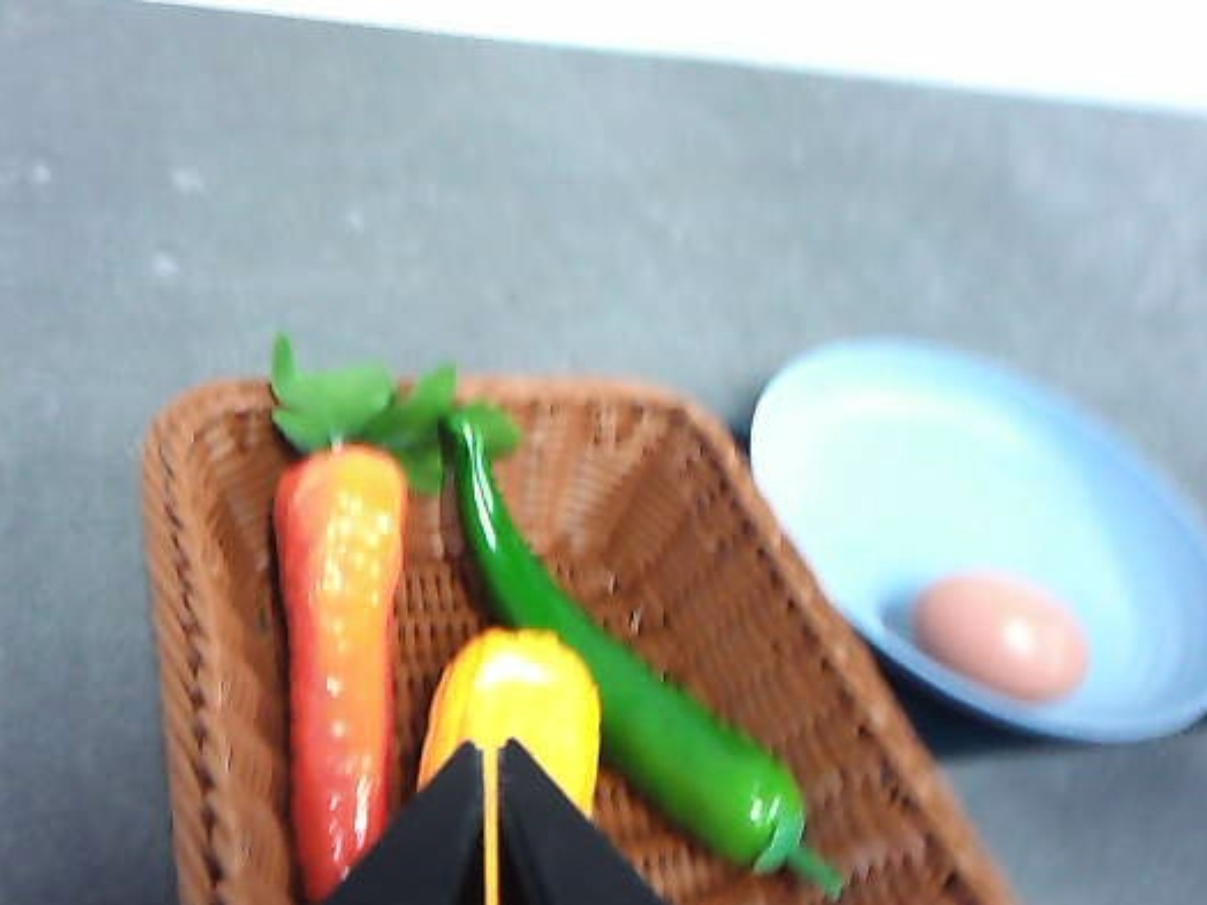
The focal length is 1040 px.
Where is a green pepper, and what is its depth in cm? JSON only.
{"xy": [717, 781], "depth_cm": 29.2}
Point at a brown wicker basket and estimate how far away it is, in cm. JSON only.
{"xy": [625, 482], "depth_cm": 38.0}
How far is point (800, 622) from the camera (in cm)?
32.0
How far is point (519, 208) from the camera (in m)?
0.572
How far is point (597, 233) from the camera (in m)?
0.574
